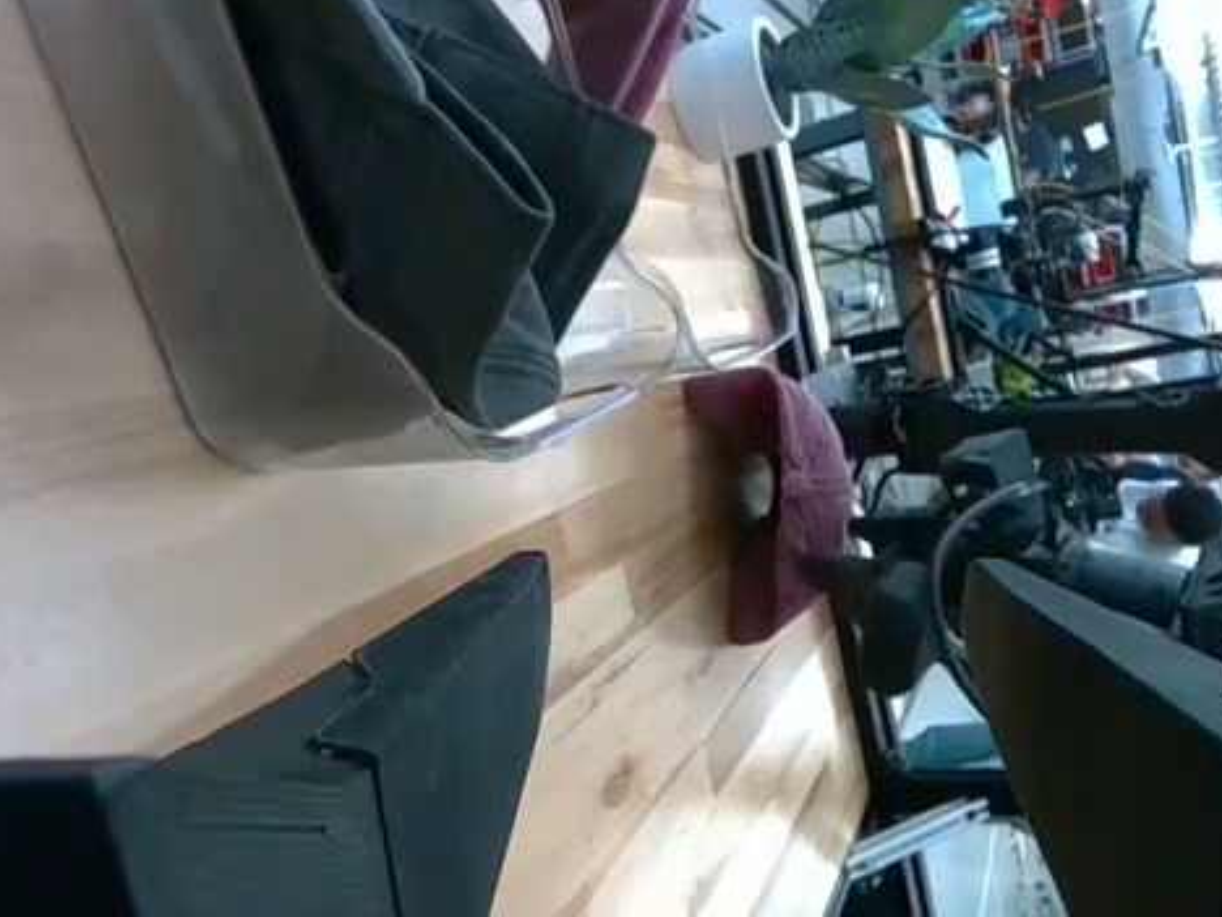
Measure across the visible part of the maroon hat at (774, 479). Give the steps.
Actual size ≈ 16.9 cm
Edges: (754, 369), (799, 613)
Size in pixels = √((799 − 754)² + (613 − 369)²) = 248 px
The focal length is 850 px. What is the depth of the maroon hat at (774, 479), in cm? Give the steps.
Distance = focal length × actual size ÷ size in pixels = 850 × 16.9 ÷ 248 = 57.9 cm
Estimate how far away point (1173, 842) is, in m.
0.07
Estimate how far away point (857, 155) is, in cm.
180.8
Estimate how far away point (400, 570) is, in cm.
34.2
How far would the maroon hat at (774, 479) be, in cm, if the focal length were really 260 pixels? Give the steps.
Distance = focal length × actual size ÷ size in pixels = 260 × 16.9 ÷ 248 = 17.7 cm
